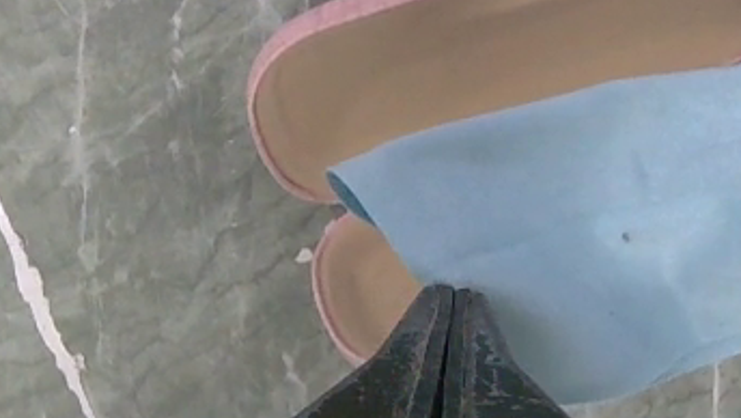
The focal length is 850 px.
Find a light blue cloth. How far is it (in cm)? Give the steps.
Pixel: (658, 227)
Opposite edges: (648, 79), (693, 366)
Apparent size = √((693 - 648)² + (366 - 79)²) = 291 px
Physical size ≈ 6.0 cm
Depth = focal length · physical size / apparent size = 850 · 6.0 / 291 = 17.5 cm
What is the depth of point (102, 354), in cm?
22.8
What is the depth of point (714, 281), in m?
0.175
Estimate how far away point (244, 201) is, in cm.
23.6
